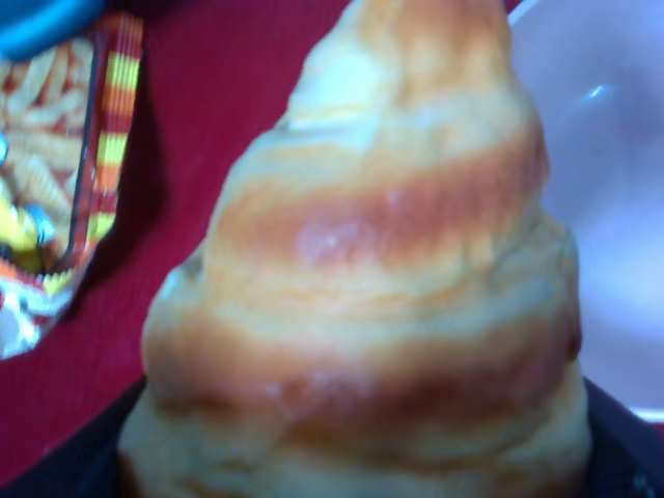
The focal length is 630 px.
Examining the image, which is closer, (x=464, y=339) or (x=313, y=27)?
(x=464, y=339)

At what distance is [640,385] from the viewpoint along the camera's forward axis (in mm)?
223

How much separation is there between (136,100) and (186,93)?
23 millimetres

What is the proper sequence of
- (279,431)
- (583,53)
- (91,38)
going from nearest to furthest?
(279,431), (583,53), (91,38)

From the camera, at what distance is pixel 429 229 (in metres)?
0.078

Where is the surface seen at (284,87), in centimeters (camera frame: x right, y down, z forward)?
(-2.1, -7.0, 27.8)

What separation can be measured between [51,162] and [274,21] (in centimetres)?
11.0

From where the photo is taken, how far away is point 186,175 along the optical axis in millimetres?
289

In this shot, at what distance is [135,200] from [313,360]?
24.0 centimetres

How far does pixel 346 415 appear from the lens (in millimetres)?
73

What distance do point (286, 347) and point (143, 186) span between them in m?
0.236

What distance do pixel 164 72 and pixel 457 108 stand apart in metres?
0.228

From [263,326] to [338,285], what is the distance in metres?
0.010

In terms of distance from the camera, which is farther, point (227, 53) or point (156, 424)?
point (227, 53)

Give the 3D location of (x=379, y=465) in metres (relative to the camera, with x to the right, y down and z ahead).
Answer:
(0.005, 0.025, 0.074)

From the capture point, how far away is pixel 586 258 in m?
0.260

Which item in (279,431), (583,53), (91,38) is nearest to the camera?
(279,431)

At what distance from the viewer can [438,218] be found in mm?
78

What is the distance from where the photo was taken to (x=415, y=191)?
0.077 meters

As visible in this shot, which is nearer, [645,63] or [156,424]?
[156,424]

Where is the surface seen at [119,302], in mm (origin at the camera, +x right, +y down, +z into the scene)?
(-101, 27, 302)

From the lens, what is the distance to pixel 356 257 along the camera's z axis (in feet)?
0.248

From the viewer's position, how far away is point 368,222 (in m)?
0.076
